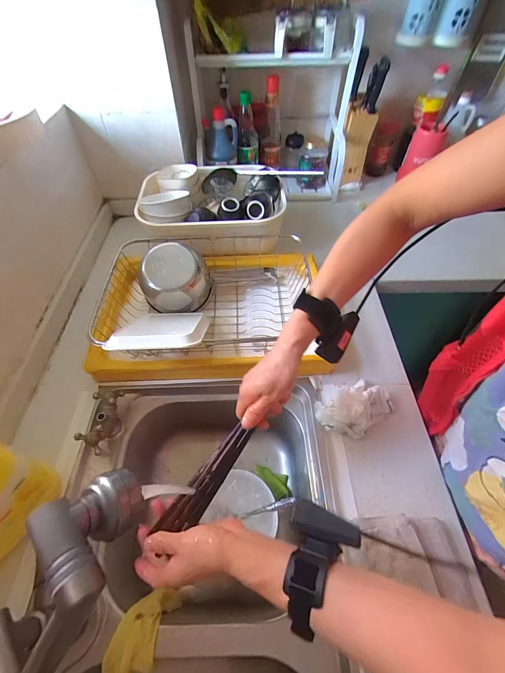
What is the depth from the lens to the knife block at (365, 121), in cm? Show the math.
Opposite edges: (382, 55), (351, 185)
True span across the line of sight ≈ 37.7 cm
Span in pixels = √((382 - 351)² + (185 - 55)²) = 134 px
Focal length ≈ 310 px
Depth = focal length · true span / span in pixels = 310 · 37.7 / 134 = 87.2 cm
